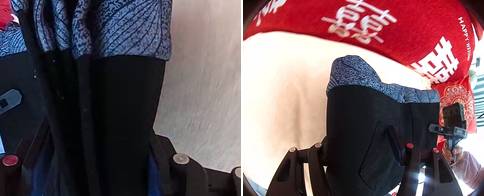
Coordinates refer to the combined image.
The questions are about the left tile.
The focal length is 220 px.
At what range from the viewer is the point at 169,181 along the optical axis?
78mm

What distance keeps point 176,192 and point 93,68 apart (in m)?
0.06

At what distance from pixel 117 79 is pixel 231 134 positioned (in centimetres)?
11.8

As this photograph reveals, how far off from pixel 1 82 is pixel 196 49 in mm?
223

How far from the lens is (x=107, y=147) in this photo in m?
0.09

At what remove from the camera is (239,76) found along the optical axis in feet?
0.47

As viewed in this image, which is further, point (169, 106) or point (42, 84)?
point (169, 106)

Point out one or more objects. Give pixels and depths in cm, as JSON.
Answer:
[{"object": "folded layers", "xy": [99, 113], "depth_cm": 8.4}]

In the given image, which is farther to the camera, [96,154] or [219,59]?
[219,59]

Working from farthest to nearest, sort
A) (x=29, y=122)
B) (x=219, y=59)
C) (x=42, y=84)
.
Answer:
(x=29, y=122) → (x=219, y=59) → (x=42, y=84)

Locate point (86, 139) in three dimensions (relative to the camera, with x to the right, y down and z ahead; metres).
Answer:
(-0.012, 0.016, 0.081)

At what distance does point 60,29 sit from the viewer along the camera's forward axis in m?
0.08

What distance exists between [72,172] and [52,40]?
0.177 feet

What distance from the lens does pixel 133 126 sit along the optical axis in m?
0.09

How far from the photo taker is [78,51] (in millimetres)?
77

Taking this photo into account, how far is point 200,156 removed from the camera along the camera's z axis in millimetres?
178

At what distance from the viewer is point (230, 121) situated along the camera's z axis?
0.500ft

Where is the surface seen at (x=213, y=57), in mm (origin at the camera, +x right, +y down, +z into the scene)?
(75, -30, 160)
